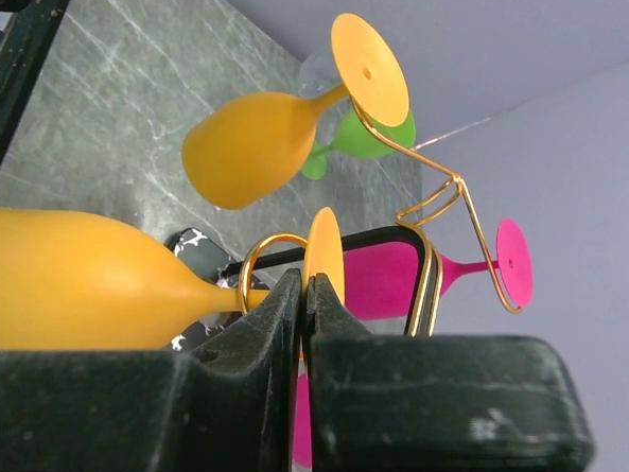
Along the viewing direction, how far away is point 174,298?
roughly 17.3 cm

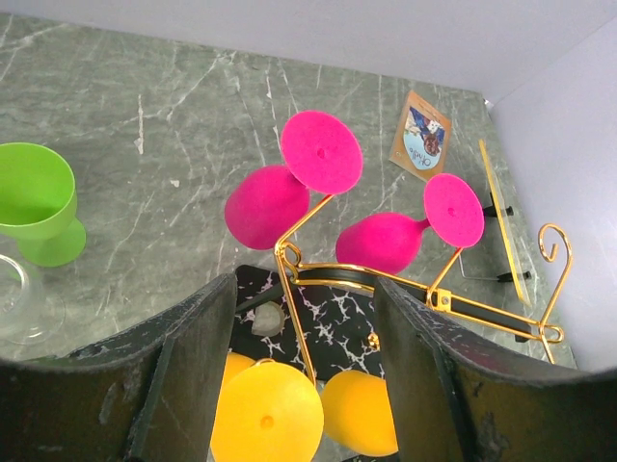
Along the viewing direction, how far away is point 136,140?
roughly 56.1 cm

